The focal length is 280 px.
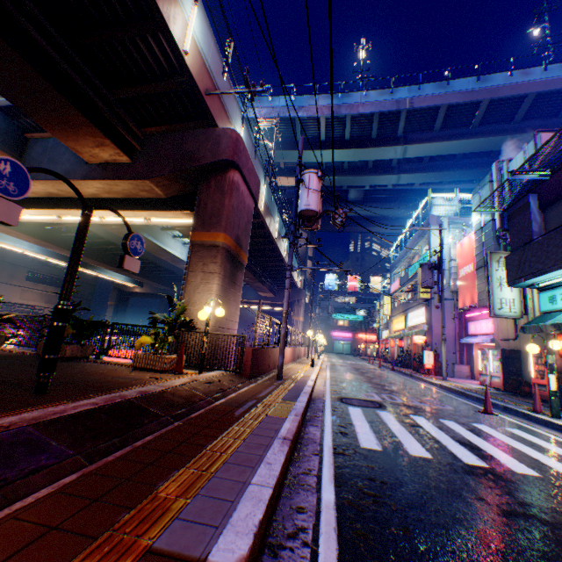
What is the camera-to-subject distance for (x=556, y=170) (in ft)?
28.5

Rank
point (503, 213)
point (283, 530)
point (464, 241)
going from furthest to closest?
point (464, 241), point (503, 213), point (283, 530)

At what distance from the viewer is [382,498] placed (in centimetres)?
303

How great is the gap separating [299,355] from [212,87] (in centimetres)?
2038

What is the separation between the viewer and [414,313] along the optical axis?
26234mm

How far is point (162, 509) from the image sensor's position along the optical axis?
6.92ft

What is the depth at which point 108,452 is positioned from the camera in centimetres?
298

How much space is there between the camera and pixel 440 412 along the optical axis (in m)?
8.06

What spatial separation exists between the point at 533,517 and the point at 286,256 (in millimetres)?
26767

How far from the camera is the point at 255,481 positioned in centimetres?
269

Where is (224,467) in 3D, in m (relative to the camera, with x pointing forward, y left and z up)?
(2.91, 0.59, -1.93)

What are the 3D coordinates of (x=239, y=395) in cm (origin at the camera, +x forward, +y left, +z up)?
(659, 98, -269)

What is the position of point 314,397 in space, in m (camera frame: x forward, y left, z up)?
(8.37, -1.01, -3.46)

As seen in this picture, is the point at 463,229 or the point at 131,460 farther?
the point at 463,229

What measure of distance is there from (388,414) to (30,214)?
18284mm

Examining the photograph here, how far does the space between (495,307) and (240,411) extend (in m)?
14.5

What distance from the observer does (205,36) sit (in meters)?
9.57

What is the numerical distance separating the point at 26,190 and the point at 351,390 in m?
10.6

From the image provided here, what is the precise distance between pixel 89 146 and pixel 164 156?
2705 millimetres

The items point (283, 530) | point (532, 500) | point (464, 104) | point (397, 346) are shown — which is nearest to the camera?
point (283, 530)

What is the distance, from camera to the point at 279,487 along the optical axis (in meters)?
2.97

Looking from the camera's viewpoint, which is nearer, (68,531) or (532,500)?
(68,531)

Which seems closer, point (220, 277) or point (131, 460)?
point (131, 460)
